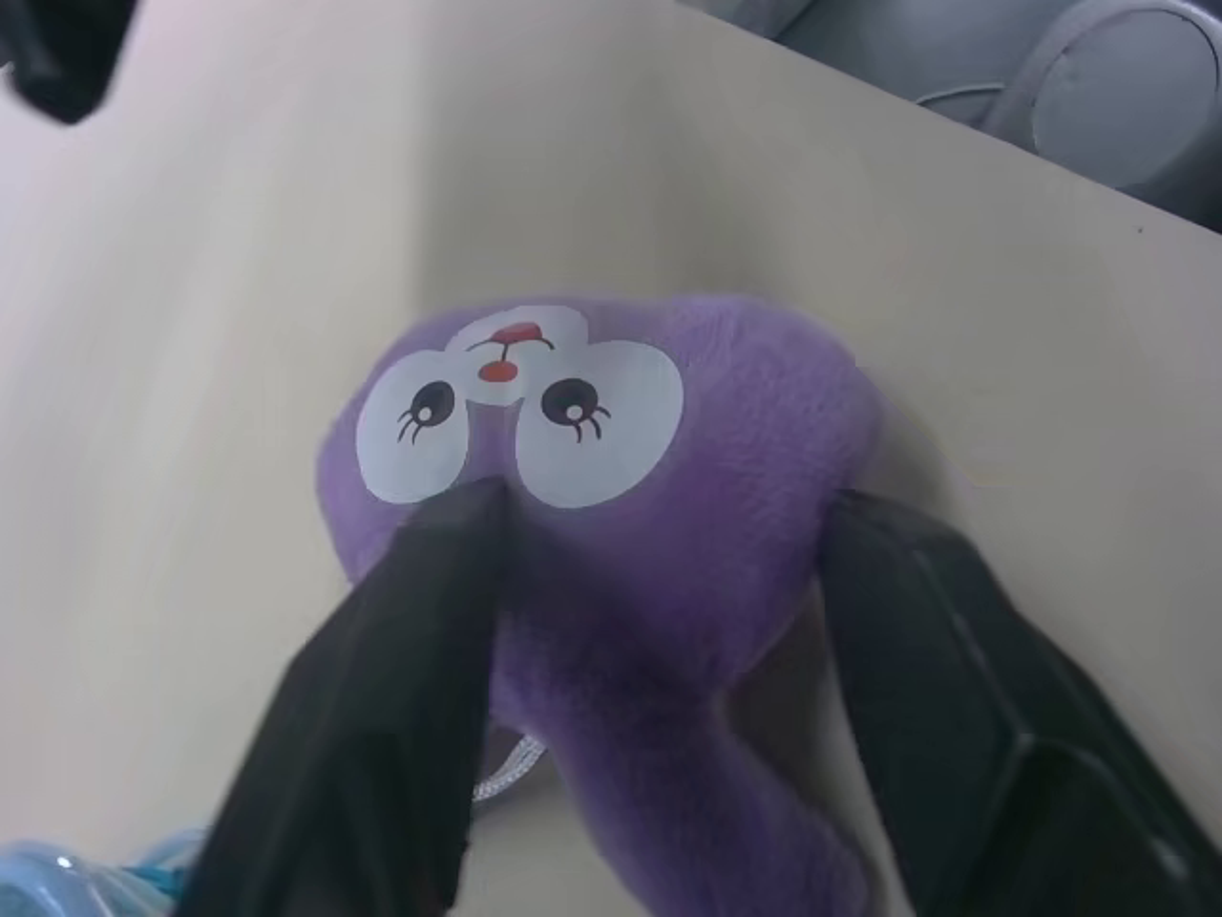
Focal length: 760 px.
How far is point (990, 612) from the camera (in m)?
0.068
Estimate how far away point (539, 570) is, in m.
0.100
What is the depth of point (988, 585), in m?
0.071
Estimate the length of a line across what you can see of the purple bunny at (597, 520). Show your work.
True size ≈ 8.1 cm
Edges: (597, 300), (597, 843)
Size in pixels = 843 − 300 = 543 px
